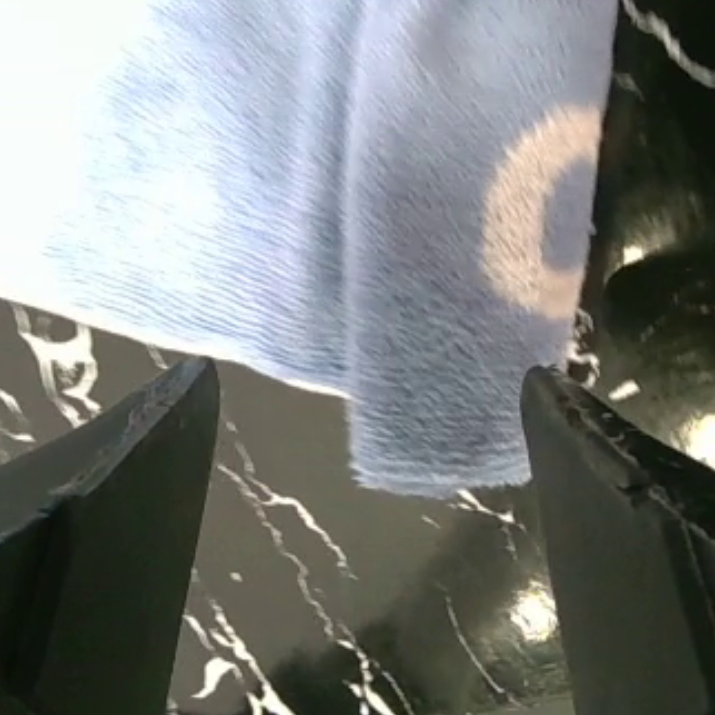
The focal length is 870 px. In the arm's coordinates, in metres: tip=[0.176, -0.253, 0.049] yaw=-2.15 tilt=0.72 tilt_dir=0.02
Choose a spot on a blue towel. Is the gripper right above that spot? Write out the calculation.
Blue towel: pixel (167, 121)
Where the gripper would land: (400, 366)
Offset right in the picture: about -0.062 m
Offset up in the picture: about 0.040 m
Picture right, in the arm's axes = (cos(yaw), sin(yaw)) = (cos(-2.15), sin(-2.15)) = (-0.547, -0.837)
Picture up, in the arm's axes = (-sin(yaw), cos(yaw)) = (0.837, -0.547)
Move = offset right * picture right + offset up * picture up = -0.062 * (-0.547, -0.837) + 0.040 * (0.837, -0.547) = (0.067, 0.030) m
Target = tip + move = (0.176, -0.253) + (0.067, 0.030) = (0.243, -0.223) m
Distance to move = sqrt(0.067^2 + 0.030^2) = 0.073 m
Lined up (within 0.02 m)? 0.073 >= 0.02, so no
